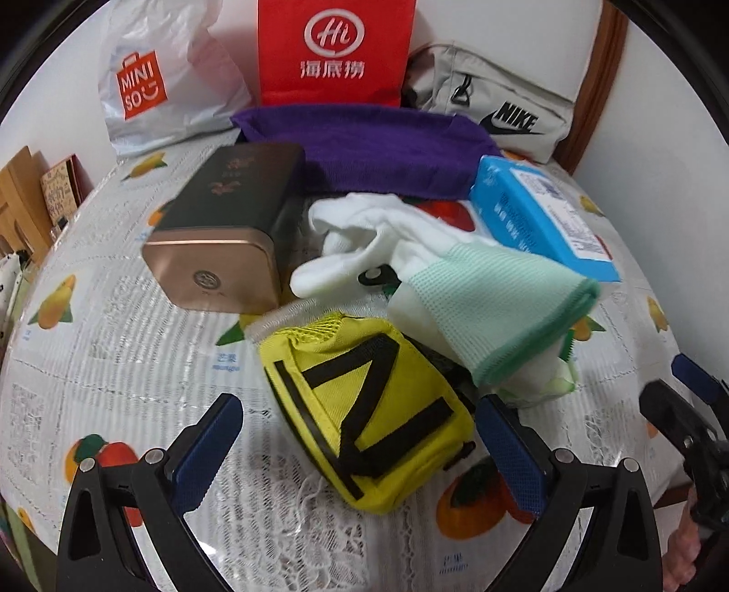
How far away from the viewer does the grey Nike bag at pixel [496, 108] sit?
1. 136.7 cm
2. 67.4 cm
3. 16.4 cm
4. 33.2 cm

4. 33.2 cm

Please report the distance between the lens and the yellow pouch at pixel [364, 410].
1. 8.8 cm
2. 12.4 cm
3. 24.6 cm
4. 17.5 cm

2. 12.4 cm

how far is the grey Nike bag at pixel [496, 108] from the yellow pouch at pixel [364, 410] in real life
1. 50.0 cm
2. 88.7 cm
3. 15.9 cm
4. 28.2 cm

1. 50.0 cm

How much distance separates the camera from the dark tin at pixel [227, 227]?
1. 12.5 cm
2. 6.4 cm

1. 12.5 cm

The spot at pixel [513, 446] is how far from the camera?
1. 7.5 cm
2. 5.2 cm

1. 7.5 cm

